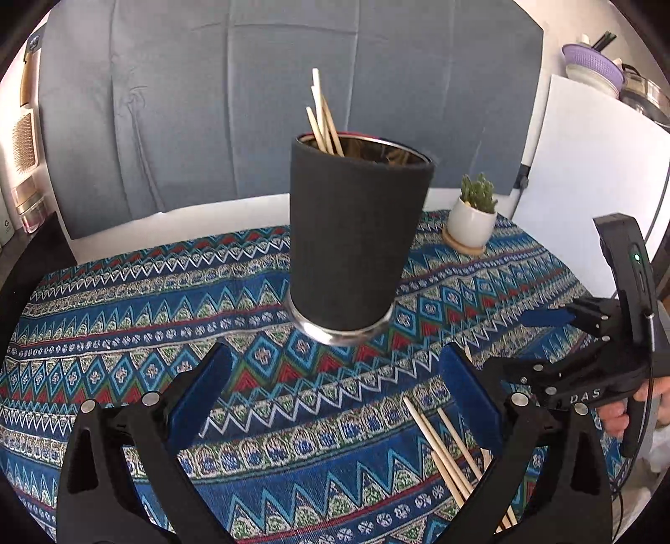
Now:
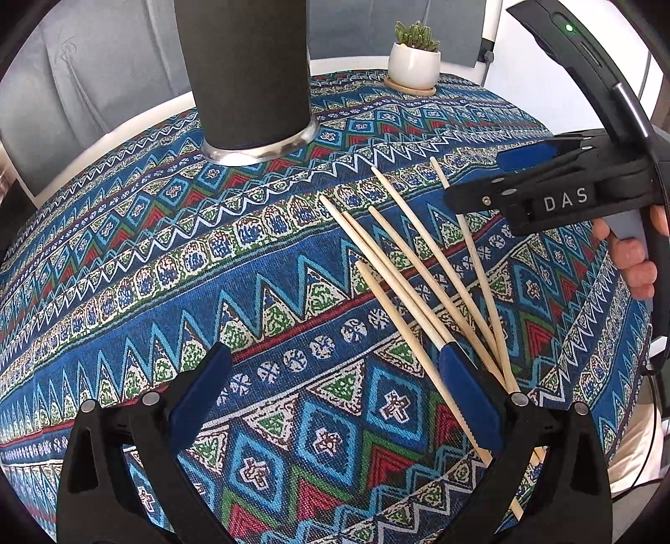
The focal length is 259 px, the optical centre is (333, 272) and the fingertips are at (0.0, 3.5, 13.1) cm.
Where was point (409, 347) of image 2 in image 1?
[454, 506]
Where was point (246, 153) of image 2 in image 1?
[336, 335]
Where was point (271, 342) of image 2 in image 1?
[368, 509]
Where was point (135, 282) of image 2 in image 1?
[241, 452]
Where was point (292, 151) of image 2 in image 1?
[375, 336]
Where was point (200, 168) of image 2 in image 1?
[287, 334]
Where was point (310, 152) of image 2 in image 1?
[391, 341]
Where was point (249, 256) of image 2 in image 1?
[351, 448]
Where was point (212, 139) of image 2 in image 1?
[303, 309]
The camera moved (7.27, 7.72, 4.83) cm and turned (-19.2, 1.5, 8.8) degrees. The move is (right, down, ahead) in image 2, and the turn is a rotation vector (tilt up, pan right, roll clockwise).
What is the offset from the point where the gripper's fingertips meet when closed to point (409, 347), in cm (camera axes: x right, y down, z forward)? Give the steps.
In image 1: (454, 506)
Lens distortion: too large to triangulate
Estimated depth ≈ 12.0 cm
Right of the camera ≈ 3.7 cm
Down from the camera ≈ 3.7 cm
Offset = (right, down, depth) - fingertips = (3.7, 3.7, 12.0) - (0.0, 3.5, 13.1) = (3.7, 0.2, -1.1) cm
If I closed now, would that point be between the fingertips? maybe
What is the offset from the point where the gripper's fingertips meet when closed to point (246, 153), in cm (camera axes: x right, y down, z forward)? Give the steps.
In image 1: (336, 335)
Lens distortion: too large to triangulate
Estimated depth ≈ 19.1 cm
Right of the camera ≈ -7.4 cm
Down from the camera ≈ -9.9 cm
Offset = (right, down, depth) - fingertips = (-7.4, -9.9, 19.1) - (0.0, 3.5, 13.1) = (-7.4, -13.4, 6.0) cm
If I closed now, would that point be between the fingertips? no
